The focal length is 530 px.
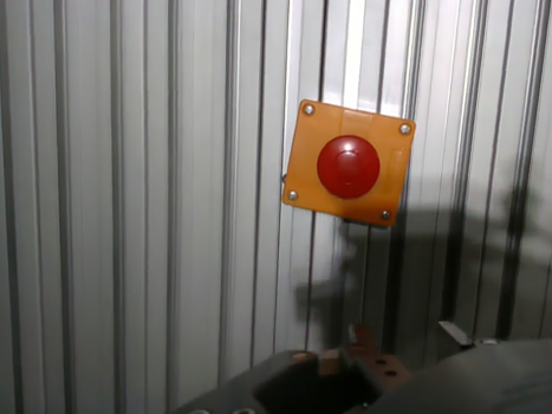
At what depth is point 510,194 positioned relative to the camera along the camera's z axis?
1.316ft

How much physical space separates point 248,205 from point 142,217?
3.44 inches

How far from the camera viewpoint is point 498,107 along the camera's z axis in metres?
0.392

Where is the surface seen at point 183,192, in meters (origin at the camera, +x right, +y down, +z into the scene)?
(-0.073, -0.012, 0.434)

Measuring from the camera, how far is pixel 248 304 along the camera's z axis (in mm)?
443

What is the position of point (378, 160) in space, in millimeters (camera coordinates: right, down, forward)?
(65, -29, 333)

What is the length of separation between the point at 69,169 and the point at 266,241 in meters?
0.168

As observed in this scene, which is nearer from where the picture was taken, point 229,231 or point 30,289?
point 229,231

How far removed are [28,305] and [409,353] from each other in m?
0.320

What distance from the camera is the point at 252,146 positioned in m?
0.421

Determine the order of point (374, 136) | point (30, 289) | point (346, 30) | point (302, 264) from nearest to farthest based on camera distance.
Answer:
point (374, 136), point (346, 30), point (302, 264), point (30, 289)

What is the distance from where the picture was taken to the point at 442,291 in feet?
1.379

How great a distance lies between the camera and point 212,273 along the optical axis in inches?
17.43

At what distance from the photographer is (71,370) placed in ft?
1.548

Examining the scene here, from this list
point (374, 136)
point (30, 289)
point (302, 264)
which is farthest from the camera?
point (30, 289)

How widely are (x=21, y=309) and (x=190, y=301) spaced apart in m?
0.144

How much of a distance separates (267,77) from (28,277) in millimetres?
259

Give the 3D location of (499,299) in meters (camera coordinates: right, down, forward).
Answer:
(0.178, 0.074, 0.415)

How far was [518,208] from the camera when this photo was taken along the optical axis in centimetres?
40.2

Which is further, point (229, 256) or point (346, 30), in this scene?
point (229, 256)

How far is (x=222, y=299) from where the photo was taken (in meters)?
0.445

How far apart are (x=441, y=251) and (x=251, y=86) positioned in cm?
19.6
